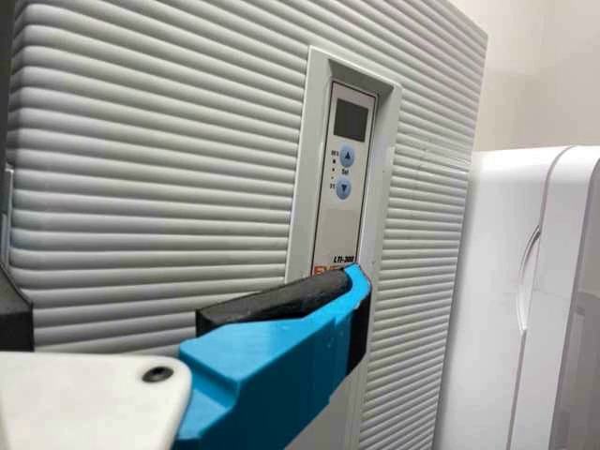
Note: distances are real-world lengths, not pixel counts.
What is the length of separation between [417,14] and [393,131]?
0.246ft

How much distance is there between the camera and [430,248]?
0.319 metres

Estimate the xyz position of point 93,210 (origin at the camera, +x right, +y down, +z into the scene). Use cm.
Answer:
(-7.4, -0.4, 15.5)

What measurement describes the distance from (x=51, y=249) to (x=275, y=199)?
9.9 cm

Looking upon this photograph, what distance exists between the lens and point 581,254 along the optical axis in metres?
0.292

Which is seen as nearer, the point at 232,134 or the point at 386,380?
the point at 232,134

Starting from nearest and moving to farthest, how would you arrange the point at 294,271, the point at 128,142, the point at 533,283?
the point at 128,142
the point at 294,271
the point at 533,283

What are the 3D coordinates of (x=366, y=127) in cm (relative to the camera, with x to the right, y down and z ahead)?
(4.1, -5.6, 25.0)

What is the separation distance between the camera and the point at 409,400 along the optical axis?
0.328 meters

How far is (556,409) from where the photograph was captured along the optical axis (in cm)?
30.1

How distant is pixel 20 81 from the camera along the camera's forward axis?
13.9 centimetres

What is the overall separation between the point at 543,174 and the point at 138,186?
0.951 feet

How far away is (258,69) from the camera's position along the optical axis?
0.627 ft

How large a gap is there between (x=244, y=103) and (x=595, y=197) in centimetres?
25.1

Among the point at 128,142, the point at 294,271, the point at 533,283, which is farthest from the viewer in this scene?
the point at 533,283

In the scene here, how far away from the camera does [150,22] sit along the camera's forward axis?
0.158 metres

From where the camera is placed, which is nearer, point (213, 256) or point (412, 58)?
point (213, 256)

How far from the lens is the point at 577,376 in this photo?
11.89 inches

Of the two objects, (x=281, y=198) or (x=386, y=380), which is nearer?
(x=281, y=198)

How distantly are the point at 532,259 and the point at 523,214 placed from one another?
1.36 inches

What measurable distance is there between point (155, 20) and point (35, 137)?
6.1 cm

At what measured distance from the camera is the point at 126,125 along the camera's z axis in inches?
6.21

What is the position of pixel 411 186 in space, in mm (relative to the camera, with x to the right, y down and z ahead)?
(78, -24, 289)
